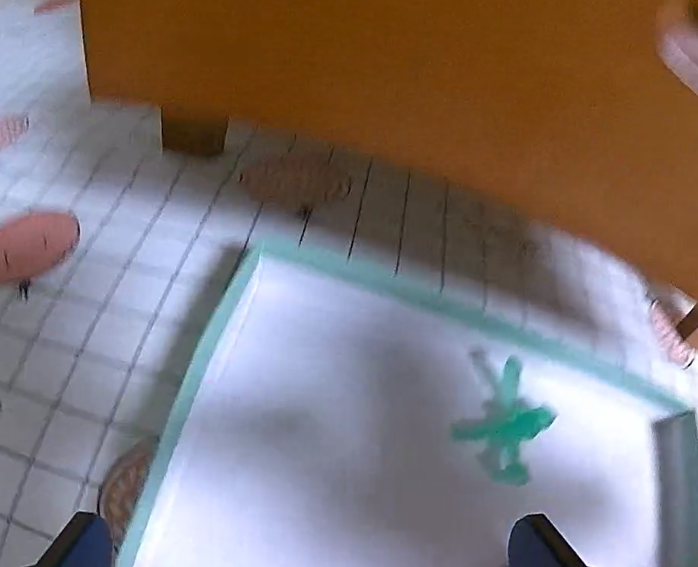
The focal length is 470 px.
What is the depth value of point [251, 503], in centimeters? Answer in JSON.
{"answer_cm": 17.6}
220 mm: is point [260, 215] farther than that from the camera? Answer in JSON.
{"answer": true}
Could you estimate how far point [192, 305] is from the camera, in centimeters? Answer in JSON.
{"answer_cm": 23.5}
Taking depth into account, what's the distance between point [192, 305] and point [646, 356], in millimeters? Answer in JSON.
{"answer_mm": 320}
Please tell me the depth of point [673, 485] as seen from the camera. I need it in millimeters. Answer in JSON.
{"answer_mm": 232}
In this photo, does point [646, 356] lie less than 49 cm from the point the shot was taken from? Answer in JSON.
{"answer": true}
